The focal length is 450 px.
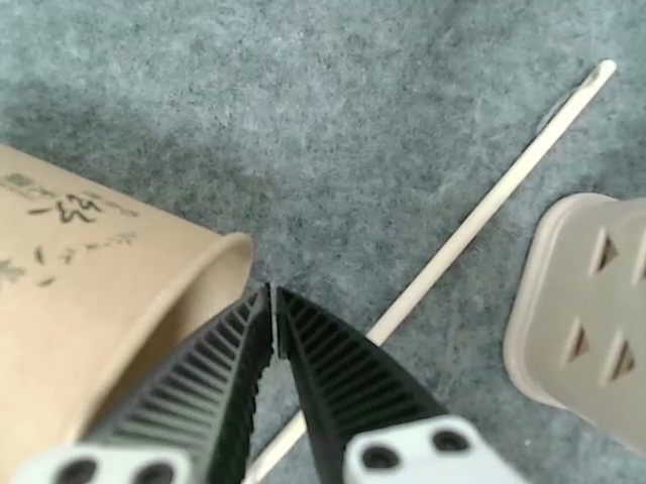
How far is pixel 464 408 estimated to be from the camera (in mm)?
162

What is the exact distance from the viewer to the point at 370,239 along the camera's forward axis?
15.4 centimetres

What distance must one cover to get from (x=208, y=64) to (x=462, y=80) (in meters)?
0.084

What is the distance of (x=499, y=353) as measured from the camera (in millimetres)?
163

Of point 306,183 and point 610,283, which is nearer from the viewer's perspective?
point 610,283

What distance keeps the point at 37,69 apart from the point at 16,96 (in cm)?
1.1

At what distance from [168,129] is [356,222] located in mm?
68

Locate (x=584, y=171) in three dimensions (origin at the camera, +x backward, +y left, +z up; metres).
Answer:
(-0.162, -0.093, 0.026)

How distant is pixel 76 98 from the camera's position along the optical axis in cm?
14.3

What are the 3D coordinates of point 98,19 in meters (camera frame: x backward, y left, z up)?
(-0.143, 0.070, 0.070)

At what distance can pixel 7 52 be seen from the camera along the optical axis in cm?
14.1

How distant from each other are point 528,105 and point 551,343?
0.262 feet

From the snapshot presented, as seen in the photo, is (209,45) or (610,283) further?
(209,45)

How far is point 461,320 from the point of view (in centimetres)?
16.0

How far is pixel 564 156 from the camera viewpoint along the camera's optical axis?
0.528 ft

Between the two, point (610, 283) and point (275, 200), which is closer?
point (610, 283)

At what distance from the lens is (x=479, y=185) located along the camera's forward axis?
15.7 centimetres

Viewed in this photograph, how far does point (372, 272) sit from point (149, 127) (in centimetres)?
8.6

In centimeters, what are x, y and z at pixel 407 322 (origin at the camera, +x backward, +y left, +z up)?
(-15.8, -2.9, -2.7)

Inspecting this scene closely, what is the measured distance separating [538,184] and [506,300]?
0.140 ft

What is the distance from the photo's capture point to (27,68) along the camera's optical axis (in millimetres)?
142
